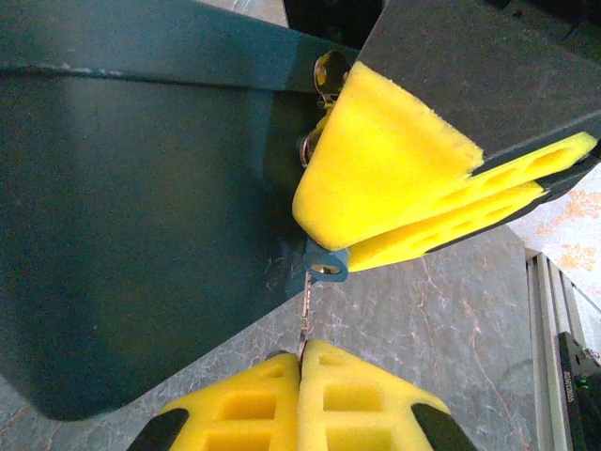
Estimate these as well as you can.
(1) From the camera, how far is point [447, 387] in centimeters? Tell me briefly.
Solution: It's about 27.5 cm away.
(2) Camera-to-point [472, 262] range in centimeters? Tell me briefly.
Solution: I'd estimate 43.8 cm.
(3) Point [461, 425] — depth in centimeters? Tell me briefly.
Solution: It's roughly 26.0 cm from the lens.
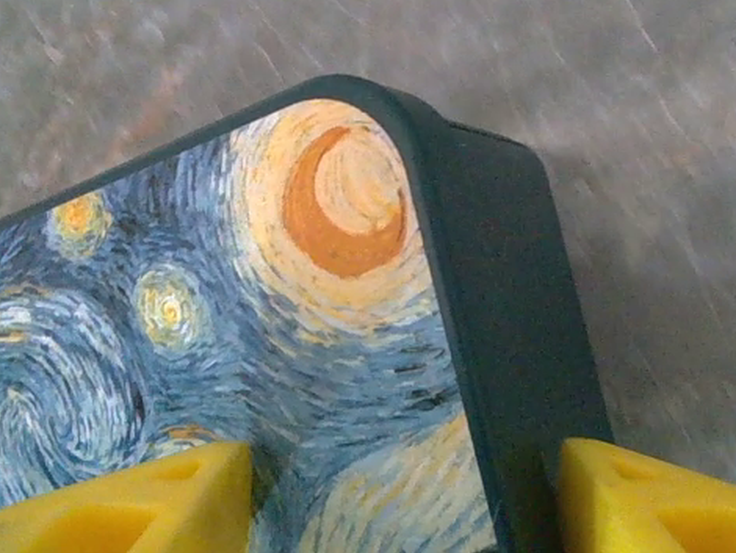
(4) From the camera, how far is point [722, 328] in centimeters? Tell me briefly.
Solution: It's about 12.6 cm away.
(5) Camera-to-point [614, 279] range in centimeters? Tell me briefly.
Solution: I'd estimate 13.6 cm.
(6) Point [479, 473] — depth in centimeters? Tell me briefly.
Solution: It's roughly 7.9 cm from the lens.
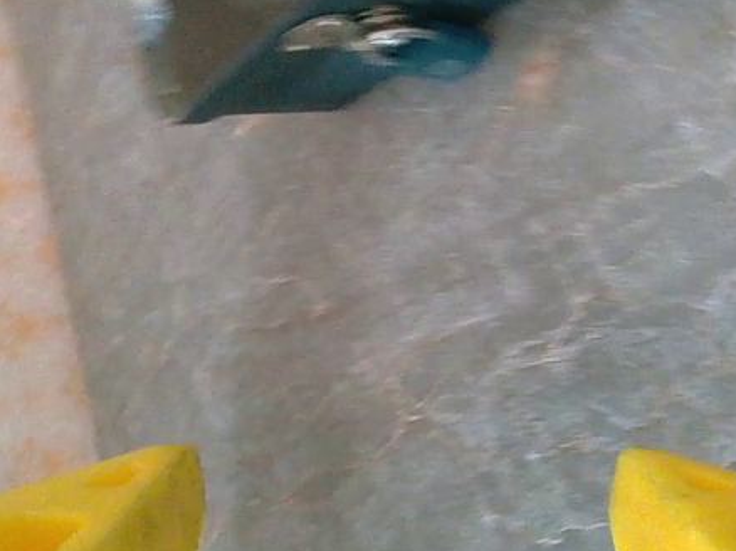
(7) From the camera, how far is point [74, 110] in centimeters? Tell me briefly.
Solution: It's about 52.1 cm away.
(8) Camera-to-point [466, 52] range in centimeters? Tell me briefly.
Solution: I'd estimate 20.4 cm.
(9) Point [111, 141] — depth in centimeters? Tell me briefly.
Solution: It's roughly 47.5 cm from the lens.
